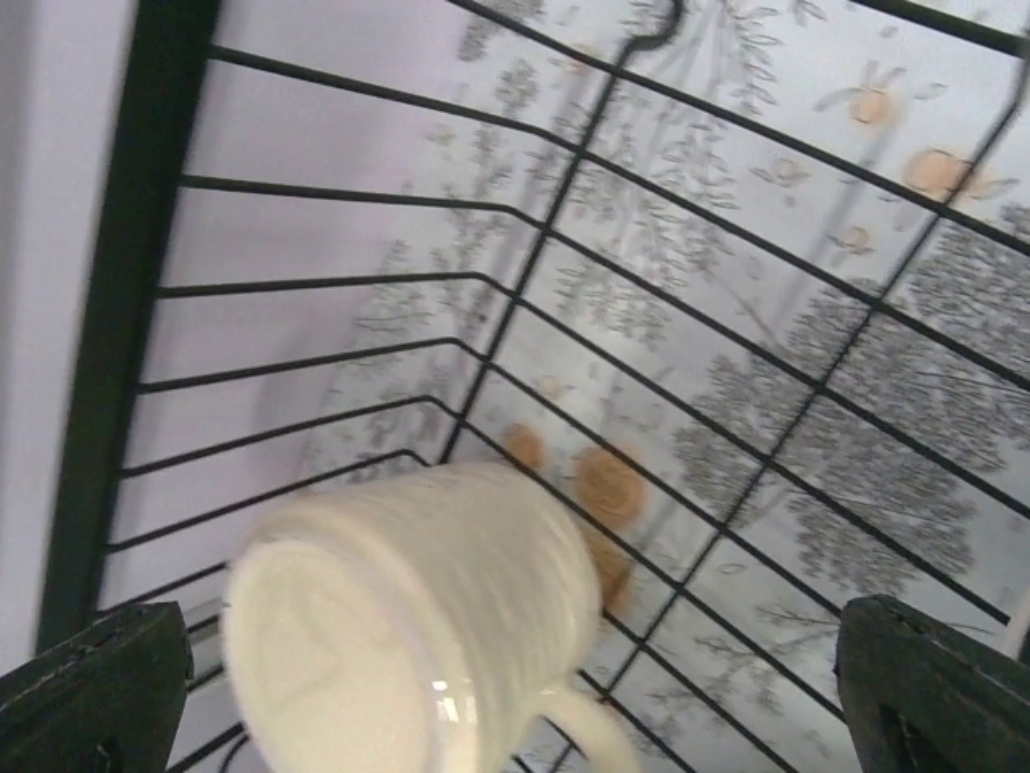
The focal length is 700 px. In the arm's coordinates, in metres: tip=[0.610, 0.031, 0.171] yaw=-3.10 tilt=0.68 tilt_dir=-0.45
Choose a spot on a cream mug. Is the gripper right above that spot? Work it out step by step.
Cream mug: at (406, 628)
Going straight down, the gripper lands at: (794, 436)
Gap right in the picture: about -0.064 m
Gap up in the picture: about -0.035 m
Picture right, in the arm's axes = (cos(yaw), sin(yaw)) = (cos(-3.10), sin(-3.10)) = (-0.999, -0.042)
Picture up, in the arm's axes = (-sin(yaw), cos(yaw)) = (0.042, -0.999)
Move = gap right * picture right + gap up * picture up = -0.064 * (-0.999, -0.042) + (-0.035) * (0.042, -0.999) = (0.062, 0.038) m
Target = tip + move = (0.610, 0.031) + (0.062, 0.038) = (0.672, 0.069) m
Length of the move = sqrt(0.062^2 + 0.038^2) = 0.073 m
Lined up (within 0.02 m)? 0.073 >= 0.02, so no
